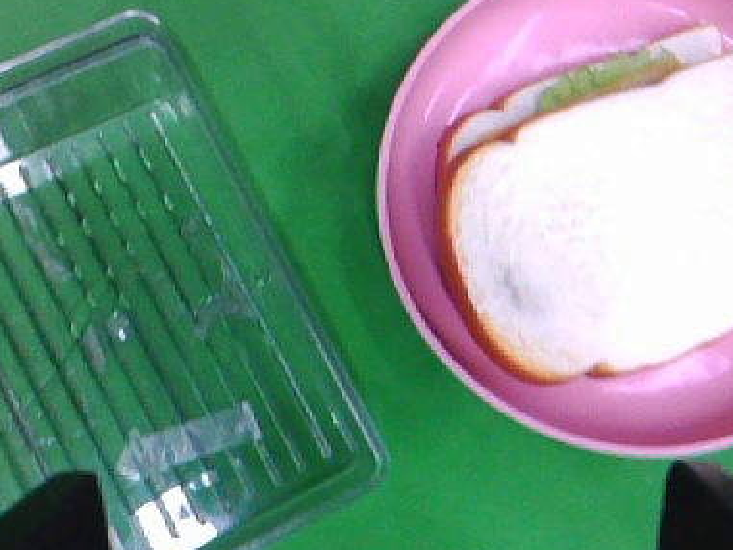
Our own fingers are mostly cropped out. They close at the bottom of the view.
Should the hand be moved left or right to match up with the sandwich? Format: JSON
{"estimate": "right"}
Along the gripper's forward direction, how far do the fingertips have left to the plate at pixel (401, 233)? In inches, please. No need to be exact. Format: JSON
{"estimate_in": 10}
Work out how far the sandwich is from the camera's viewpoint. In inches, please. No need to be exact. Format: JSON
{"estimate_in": 14}
